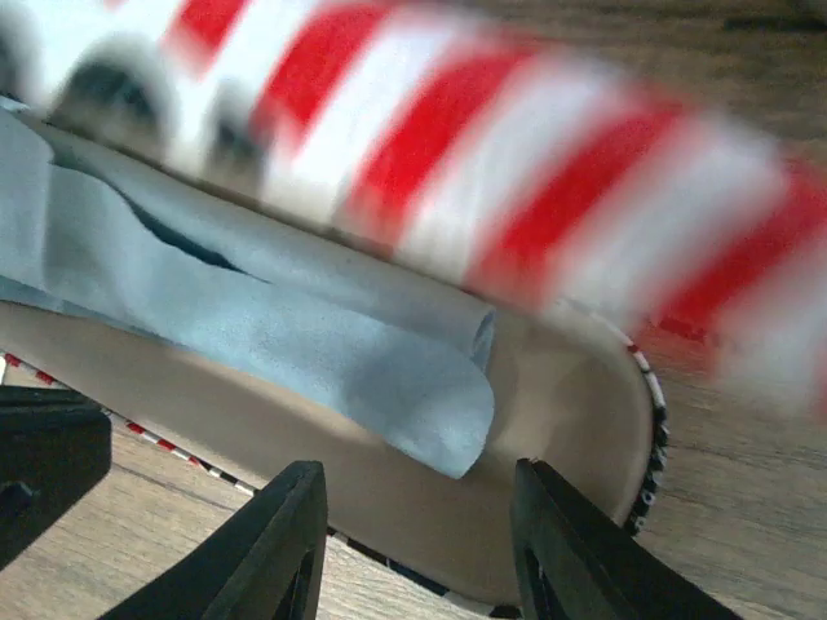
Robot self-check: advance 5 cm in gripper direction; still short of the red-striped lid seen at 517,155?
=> No.
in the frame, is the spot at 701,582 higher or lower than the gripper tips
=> Lower.
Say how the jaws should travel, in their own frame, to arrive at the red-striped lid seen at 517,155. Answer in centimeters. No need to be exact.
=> Right: 2 cm, then up: 6 cm, then forward: 3 cm.
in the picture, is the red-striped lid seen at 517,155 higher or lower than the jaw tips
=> Higher.
